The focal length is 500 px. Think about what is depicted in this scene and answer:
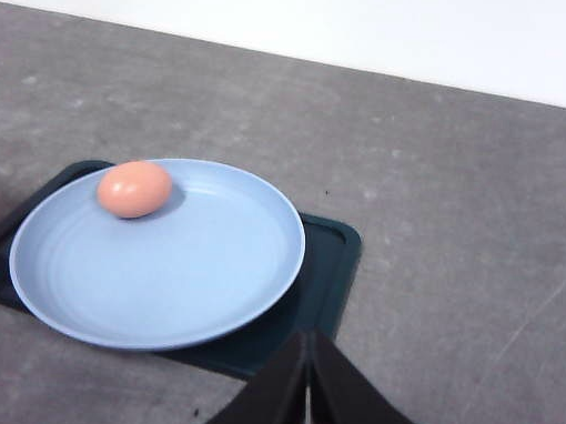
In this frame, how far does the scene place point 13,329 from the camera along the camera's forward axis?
0.333 metres

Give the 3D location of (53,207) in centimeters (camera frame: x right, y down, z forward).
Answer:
(-17.1, -0.4, 38.5)

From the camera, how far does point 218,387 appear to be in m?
0.307

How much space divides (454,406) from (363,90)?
43.6 cm

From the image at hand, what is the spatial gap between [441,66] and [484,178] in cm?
21.8

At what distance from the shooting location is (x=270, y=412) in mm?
82

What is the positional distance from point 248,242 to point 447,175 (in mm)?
231

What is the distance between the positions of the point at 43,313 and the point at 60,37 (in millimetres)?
514

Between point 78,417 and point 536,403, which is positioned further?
point 536,403

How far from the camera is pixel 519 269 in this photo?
405 millimetres

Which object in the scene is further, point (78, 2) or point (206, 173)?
point (78, 2)

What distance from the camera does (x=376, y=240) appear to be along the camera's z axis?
0.422m

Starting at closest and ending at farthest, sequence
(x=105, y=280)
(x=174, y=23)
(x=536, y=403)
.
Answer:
(x=536, y=403) < (x=105, y=280) < (x=174, y=23)

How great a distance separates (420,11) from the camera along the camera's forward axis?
0.626 meters

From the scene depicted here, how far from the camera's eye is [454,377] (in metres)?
0.322

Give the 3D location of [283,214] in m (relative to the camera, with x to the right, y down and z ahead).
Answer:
(0.000, 0.002, 0.398)

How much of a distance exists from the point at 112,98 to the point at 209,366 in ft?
1.236

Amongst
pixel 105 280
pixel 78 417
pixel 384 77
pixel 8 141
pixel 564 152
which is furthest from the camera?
pixel 384 77

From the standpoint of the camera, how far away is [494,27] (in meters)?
0.612

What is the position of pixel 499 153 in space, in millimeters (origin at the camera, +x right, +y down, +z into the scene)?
(238, -64, 544)

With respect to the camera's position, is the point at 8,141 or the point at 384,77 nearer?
the point at 8,141

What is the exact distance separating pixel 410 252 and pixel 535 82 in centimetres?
37.0

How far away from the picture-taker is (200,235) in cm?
39.8
